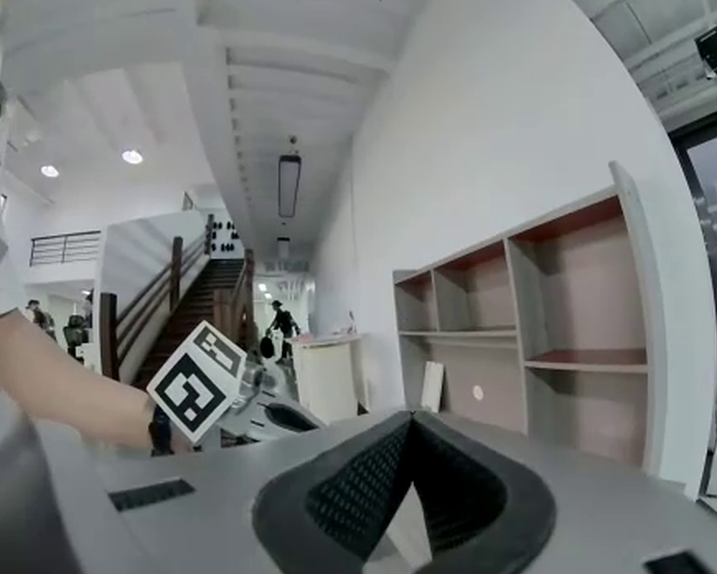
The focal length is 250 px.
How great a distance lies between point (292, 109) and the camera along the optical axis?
6.333 feet

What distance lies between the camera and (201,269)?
5.487 meters

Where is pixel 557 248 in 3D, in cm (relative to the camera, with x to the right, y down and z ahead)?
(45.8, -9.5, 45.8)

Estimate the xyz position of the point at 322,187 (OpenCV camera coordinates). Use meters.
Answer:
(-0.499, -1.289, 3.173)

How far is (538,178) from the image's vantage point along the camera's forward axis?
0.496 m

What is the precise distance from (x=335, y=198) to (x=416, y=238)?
200.9 cm

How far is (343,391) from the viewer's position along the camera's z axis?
57.12 inches

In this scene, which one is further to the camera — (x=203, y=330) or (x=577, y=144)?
(x=577, y=144)

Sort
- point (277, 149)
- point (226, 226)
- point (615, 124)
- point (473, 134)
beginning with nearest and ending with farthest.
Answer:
point (615, 124) → point (473, 134) → point (277, 149) → point (226, 226)

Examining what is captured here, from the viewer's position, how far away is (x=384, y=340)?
5.108ft

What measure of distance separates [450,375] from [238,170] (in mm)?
2849

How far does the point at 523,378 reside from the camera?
1.395ft

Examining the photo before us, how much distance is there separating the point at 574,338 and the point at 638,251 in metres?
0.281

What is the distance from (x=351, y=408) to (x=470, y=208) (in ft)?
4.295

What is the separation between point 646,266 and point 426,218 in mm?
879

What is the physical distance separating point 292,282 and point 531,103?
5938mm

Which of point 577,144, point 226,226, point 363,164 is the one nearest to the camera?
point 577,144

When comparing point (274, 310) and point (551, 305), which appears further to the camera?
point (274, 310)

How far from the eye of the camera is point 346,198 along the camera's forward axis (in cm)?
236.9

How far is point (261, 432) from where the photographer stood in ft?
0.697

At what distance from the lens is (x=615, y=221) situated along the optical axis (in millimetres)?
320

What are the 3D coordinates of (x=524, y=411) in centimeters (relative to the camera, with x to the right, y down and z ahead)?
(34.0, 26.9, 41.5)

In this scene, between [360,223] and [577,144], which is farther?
[360,223]
